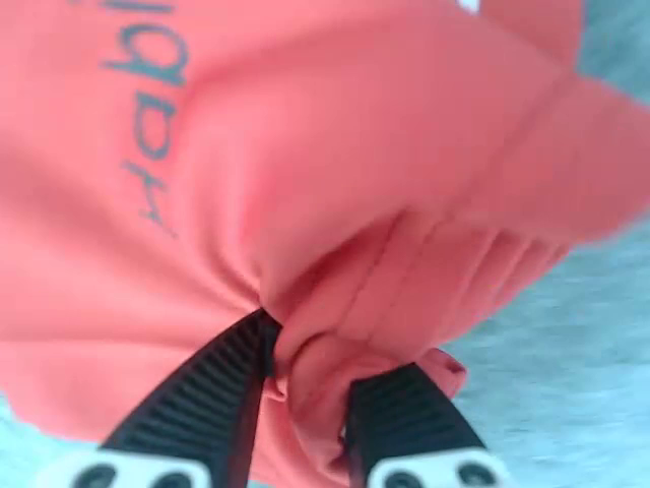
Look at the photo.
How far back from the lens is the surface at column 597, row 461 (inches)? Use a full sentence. In camera coordinates, the surface at column 597, row 461 has a depth of 7.3 in.
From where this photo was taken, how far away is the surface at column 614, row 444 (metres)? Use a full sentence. The z-distance from the camera to the surface at column 614, row 444 is 0.180 m.
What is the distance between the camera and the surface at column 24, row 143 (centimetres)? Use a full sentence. Relative to the camera, the surface at column 24, row 143 sits at a depth of 12.7 cm.
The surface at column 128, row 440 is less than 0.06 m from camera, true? no
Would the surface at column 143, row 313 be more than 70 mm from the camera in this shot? yes
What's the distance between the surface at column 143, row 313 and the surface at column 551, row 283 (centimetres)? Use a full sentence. The distance of the surface at column 143, row 313 from the surface at column 551, row 283 is about 12.9 cm.
